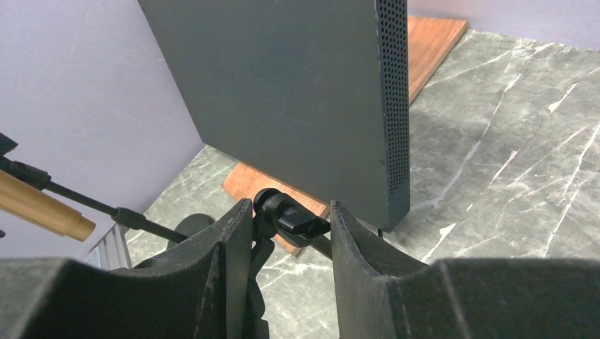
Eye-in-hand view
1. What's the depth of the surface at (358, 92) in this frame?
The depth is 0.258 metres.
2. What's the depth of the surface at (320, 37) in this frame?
The depth is 0.254 metres.
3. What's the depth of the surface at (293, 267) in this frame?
The depth is 0.399 metres.
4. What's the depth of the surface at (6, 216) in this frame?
The depth is 0.579 metres.
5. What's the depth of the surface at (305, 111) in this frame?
The depth is 0.324 metres.
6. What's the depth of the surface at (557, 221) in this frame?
The depth is 0.279 metres.
